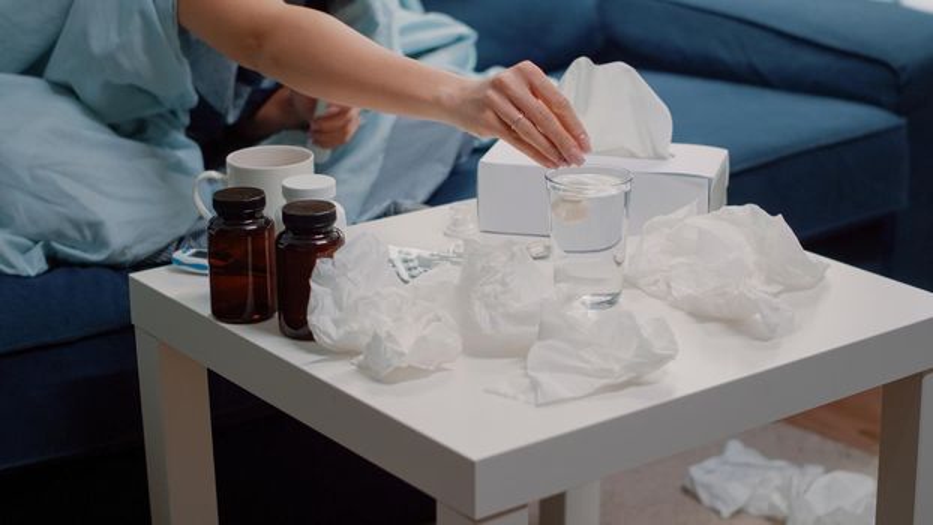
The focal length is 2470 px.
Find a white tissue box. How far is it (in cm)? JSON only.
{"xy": [648, 186], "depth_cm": 229.9}
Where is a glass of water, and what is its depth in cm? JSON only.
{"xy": [590, 231], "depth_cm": 209.2}
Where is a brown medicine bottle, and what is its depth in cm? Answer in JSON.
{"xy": [302, 258], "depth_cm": 206.5}
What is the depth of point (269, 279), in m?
2.115
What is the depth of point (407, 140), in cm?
281.3
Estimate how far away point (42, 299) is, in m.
2.380
